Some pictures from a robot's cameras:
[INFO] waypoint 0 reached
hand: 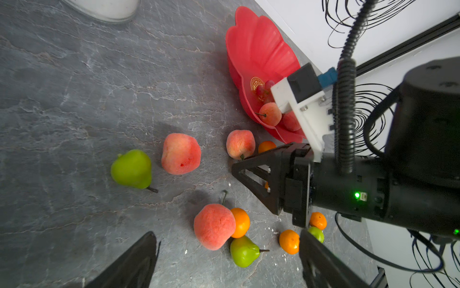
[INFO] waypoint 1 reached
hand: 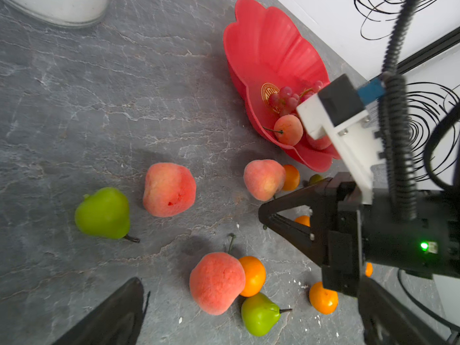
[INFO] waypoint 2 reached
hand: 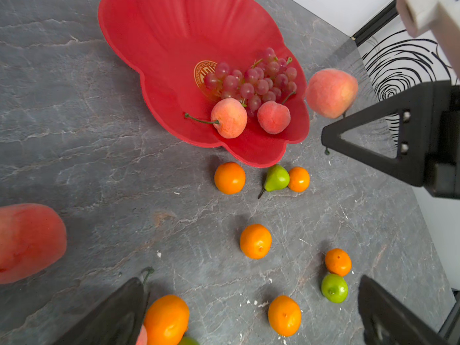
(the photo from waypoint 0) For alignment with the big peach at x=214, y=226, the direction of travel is left.
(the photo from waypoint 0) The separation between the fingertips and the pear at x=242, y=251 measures 4.5 in.
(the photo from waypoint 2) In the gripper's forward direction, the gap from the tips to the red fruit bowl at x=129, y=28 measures 6.9 in.
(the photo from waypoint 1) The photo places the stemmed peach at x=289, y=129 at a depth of 12.0 in.
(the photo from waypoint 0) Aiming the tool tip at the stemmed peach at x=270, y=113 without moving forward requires 3.0 in to the right and 0.3 in up.
